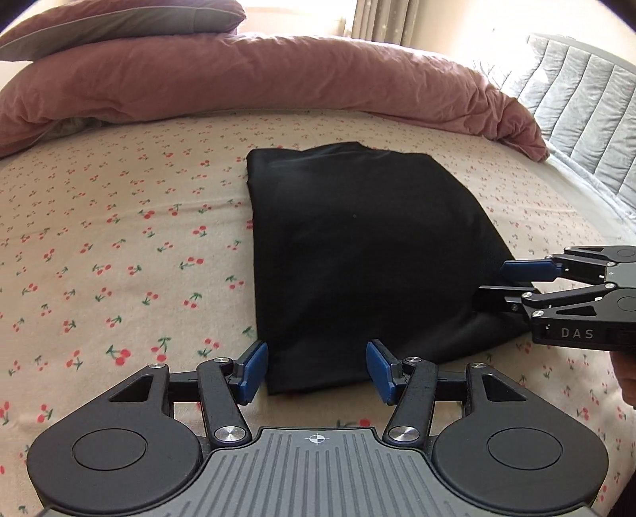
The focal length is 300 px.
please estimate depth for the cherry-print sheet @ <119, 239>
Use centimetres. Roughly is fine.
22 cm.
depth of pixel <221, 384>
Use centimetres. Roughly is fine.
8 cm.
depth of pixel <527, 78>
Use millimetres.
966 mm.
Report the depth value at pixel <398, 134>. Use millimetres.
559 mm.
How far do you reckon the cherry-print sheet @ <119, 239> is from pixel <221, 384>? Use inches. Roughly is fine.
8 in.
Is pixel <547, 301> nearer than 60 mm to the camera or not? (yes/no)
No.
